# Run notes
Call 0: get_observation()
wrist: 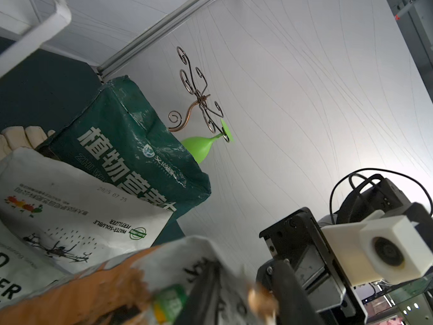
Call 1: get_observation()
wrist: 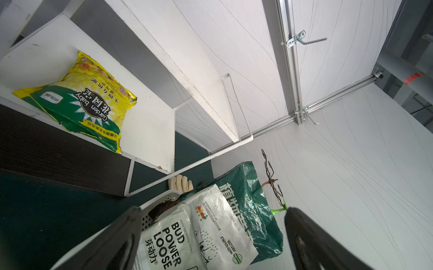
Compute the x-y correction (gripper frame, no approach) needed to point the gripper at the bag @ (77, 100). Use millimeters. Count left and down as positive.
+173, -33
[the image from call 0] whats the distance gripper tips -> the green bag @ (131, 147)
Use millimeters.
252
